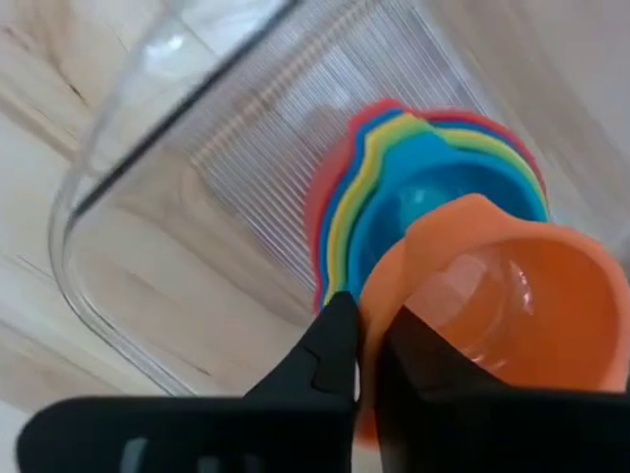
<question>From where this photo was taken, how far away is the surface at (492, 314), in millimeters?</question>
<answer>I'd estimate 131mm.</answer>
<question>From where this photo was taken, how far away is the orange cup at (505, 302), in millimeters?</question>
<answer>I'd estimate 130mm.</answer>
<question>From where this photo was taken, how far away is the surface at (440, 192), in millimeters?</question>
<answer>I'd estimate 129mm.</answer>
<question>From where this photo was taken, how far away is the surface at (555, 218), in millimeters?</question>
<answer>I'd estimate 221mm.</answer>
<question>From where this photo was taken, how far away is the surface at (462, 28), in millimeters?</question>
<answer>I'd estimate 186mm.</answer>
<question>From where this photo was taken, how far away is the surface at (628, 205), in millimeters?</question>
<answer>I'd estimate 226mm.</answer>
